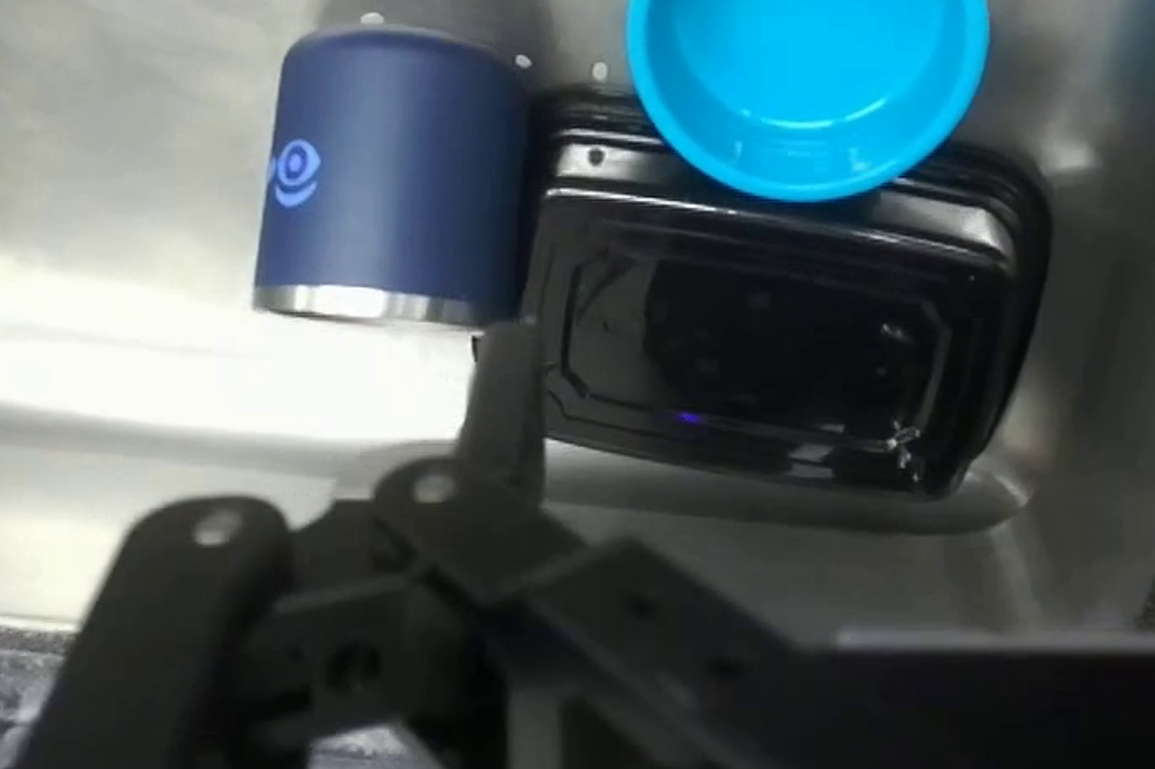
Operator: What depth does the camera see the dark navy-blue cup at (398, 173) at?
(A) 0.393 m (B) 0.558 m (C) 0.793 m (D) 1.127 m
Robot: (A)
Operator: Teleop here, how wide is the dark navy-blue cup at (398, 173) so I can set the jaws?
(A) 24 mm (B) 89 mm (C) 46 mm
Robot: (B)
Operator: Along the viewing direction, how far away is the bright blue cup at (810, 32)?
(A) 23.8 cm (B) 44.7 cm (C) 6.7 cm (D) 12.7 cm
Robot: (B)
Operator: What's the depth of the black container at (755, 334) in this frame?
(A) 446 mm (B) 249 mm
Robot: (A)
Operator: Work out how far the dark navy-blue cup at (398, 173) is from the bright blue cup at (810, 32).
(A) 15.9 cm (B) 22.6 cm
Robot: (A)
